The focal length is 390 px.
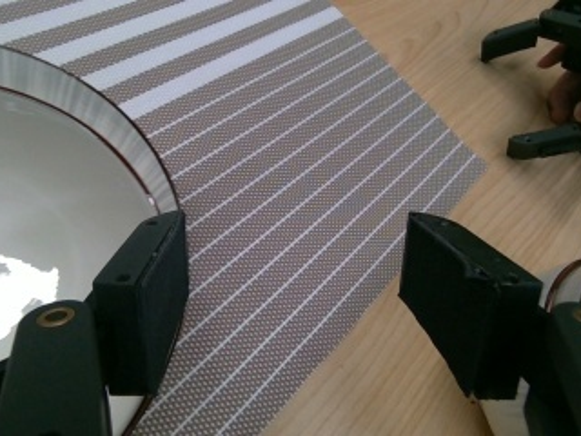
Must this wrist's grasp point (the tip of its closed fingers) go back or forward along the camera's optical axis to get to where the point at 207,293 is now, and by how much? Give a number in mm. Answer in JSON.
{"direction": "forward", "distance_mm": 64}

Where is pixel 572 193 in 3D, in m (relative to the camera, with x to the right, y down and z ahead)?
(0.215, -0.019, 0.317)

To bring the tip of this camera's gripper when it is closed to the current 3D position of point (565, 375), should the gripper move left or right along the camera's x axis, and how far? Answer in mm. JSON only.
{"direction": "right", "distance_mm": 39}

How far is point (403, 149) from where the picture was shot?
0.263 m

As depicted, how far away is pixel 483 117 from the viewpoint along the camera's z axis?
31.2cm

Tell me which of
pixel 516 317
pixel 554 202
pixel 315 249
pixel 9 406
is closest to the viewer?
pixel 9 406

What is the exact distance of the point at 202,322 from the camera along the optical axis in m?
0.172

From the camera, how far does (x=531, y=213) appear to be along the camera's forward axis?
28.9 centimetres

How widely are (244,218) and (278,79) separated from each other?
0.099m

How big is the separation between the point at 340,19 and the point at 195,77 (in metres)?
0.132

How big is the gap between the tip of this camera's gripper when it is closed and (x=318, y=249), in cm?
9.7

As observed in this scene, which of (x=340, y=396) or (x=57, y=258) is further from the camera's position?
(x=340, y=396)

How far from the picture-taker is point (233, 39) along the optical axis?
0.793ft

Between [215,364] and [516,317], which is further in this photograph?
[215,364]

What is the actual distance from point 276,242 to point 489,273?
0.437 ft

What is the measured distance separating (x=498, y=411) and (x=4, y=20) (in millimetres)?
305

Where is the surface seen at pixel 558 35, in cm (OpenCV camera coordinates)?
(20.1, -13.8, 31.1)

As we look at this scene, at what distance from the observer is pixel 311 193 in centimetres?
22.1

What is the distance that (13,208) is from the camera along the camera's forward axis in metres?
0.153

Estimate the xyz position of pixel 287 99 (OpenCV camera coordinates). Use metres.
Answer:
(-0.002, -0.073, 0.240)

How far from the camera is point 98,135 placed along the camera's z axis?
0.536ft

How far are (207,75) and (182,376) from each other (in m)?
0.161

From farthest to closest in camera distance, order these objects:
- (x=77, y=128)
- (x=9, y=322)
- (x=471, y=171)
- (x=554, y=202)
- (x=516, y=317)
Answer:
(x=554, y=202) > (x=471, y=171) > (x=77, y=128) > (x=9, y=322) > (x=516, y=317)

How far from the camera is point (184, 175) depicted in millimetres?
194

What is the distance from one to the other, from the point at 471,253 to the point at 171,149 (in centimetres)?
15.6

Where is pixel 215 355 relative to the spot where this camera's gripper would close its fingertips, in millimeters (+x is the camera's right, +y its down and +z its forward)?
(-35, 53, 56)

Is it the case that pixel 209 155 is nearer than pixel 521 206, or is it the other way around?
pixel 209 155
